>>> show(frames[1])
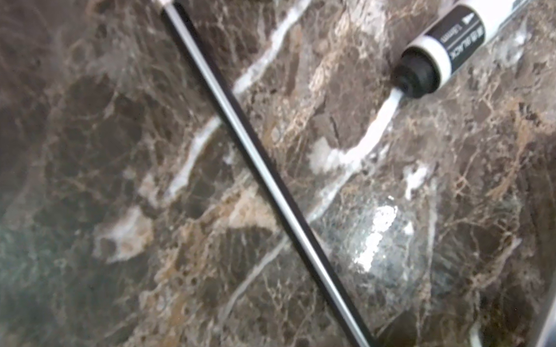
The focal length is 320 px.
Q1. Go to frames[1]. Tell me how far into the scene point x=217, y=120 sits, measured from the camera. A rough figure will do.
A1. 106 mm

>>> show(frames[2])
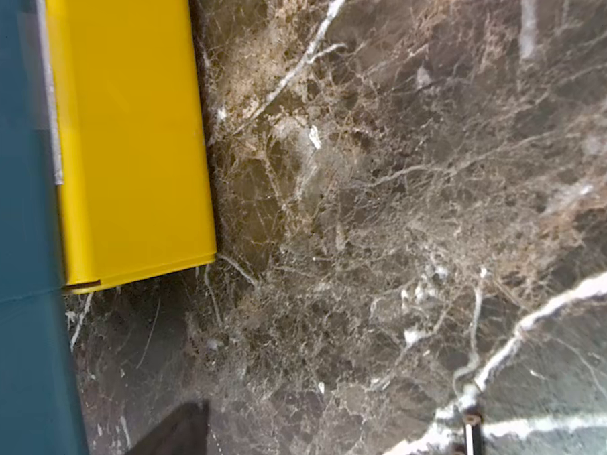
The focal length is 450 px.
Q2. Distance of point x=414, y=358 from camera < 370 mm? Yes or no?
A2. yes

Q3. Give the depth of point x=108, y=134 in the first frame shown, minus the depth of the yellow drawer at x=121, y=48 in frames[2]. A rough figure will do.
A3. -151 mm

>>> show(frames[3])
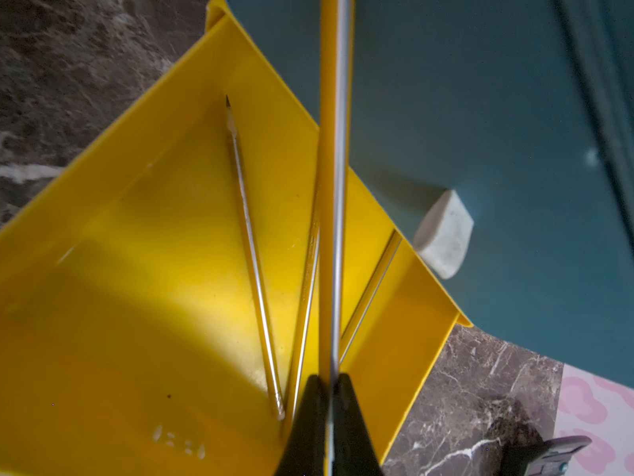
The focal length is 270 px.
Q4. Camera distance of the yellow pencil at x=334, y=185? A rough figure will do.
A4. 68 mm

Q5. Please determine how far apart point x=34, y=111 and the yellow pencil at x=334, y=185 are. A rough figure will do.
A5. 150 mm

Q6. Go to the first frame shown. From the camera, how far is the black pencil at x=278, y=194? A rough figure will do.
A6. 102 mm

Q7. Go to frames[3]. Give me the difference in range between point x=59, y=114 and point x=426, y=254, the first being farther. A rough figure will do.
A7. 53 mm

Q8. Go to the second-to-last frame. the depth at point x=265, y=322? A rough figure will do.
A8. 274 mm

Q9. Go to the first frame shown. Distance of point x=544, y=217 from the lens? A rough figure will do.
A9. 108 mm

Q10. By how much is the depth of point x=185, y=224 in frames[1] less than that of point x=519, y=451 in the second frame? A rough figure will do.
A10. 67 mm

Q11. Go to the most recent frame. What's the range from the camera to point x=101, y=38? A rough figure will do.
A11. 136 mm

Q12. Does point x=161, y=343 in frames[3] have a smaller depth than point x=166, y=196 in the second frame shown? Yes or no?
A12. yes

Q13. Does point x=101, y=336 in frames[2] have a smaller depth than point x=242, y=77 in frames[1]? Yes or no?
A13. no

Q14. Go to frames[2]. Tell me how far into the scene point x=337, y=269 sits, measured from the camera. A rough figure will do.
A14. 229 mm

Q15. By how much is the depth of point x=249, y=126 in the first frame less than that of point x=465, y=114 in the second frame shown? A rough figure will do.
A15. 63 mm

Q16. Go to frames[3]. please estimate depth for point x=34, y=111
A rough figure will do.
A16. 127 mm

